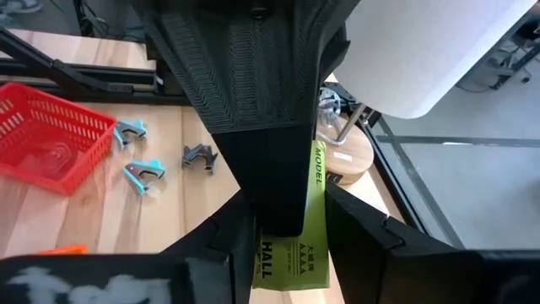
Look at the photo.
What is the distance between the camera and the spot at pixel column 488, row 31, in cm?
Maybe 26.2 centimetres.

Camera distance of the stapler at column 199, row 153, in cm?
I'd say 42.5 centimetres.

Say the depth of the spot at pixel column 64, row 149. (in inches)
Approximately 15.0 inches.

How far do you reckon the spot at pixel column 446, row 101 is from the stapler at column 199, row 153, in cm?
Estimated: 298.2 centimetres.

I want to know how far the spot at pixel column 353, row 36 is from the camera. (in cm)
The camera is 31.8 centimetres from the spot at pixel column 353, row 36.

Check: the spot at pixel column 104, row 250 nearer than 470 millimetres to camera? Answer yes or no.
yes

